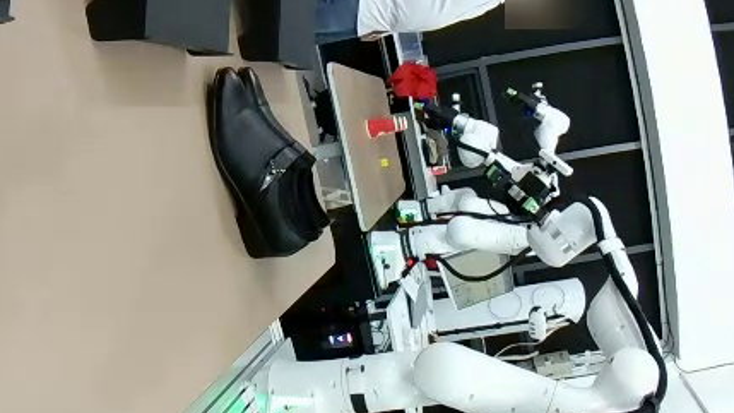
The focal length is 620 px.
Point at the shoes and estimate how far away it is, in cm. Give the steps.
Location: (260, 165)
Edge pixels: (233, 69), (296, 251)
Span in the image = √((296 − 233)² + (251 − 69)²) = 193 px
Actual span ≈ 26.5 cm
Depth = focal length × actual span ÷ span in the image = 620 × 26.5 ÷ 193 = 85.1 cm
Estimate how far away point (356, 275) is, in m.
2.114
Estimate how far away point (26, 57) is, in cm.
44.0
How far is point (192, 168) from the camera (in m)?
0.726
